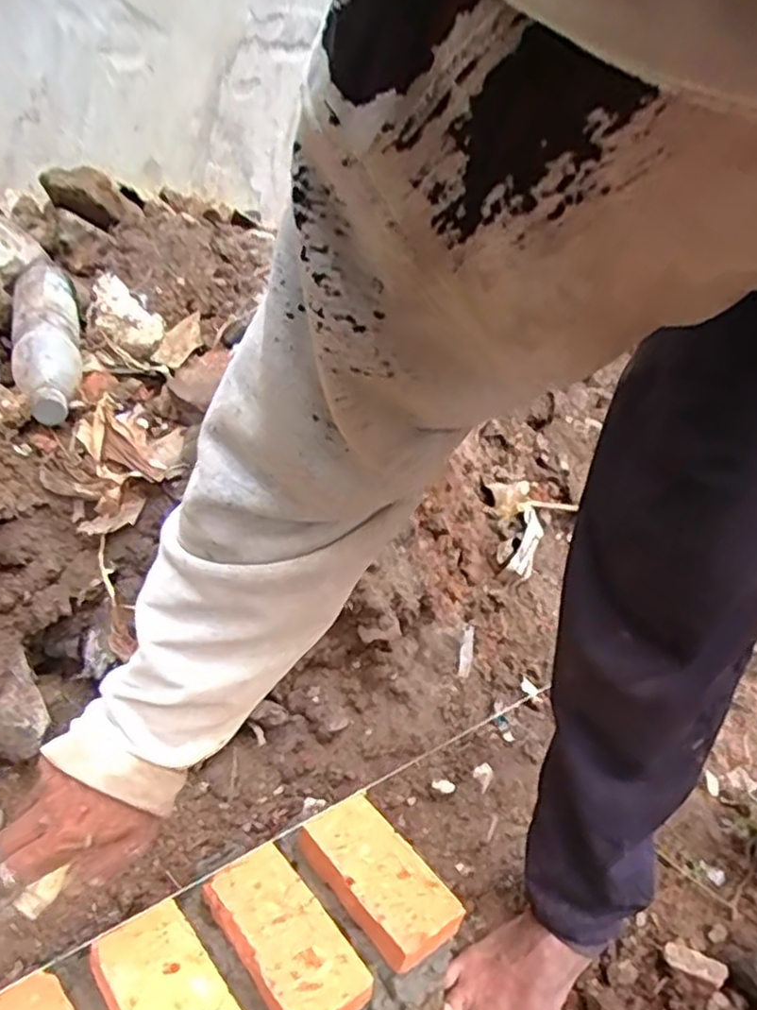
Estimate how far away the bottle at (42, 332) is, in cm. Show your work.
Opposite edges: (44, 257), (49, 426)
Physical size ~ 17.3 cm
Size in the image = sqrt((49 - 44)**2 + (426 - 257)**2) = 169 px
Focal length ~ 700 px
Distance from the camera = focal length * physical size / size in the image = 700 * 17.3 / 169 = 71.7 cm
